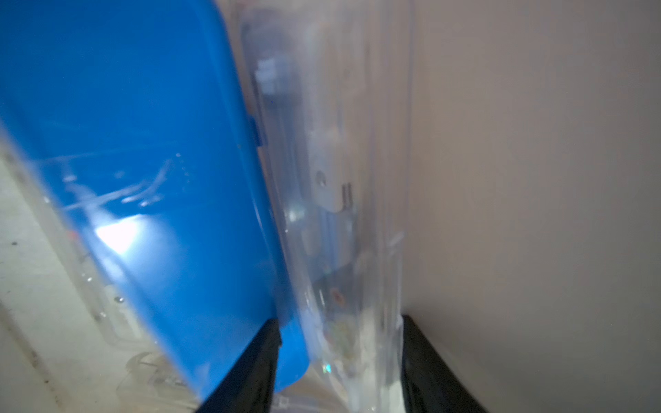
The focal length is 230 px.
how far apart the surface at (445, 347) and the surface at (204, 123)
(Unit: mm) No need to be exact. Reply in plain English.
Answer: Straight-line distance, the surface at (445, 347) to the surface at (204, 123): 117 millimeters.
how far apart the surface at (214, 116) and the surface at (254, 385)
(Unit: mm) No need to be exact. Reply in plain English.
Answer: Straight-line distance, the surface at (214, 116) to the surface at (254, 385): 76 millimeters.
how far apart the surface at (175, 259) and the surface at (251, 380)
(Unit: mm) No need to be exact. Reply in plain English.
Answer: Straight-line distance, the surface at (175, 259) to the surface at (251, 380): 41 millimeters.
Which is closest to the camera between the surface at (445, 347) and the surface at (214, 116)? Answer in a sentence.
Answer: Of the two, the surface at (445, 347) and the surface at (214, 116), the one nearest the camera is the surface at (214, 116).
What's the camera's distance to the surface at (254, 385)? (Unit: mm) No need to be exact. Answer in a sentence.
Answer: The distance from the camera to the surface at (254, 385) is 72 millimeters.
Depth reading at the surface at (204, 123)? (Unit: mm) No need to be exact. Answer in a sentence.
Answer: In this image, the depth of the surface at (204, 123) is roughly 64 millimeters.
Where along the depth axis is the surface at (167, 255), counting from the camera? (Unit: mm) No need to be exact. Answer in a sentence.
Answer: The surface at (167, 255) has a depth from the camera of 71 millimeters.
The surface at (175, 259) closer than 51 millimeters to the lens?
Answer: No
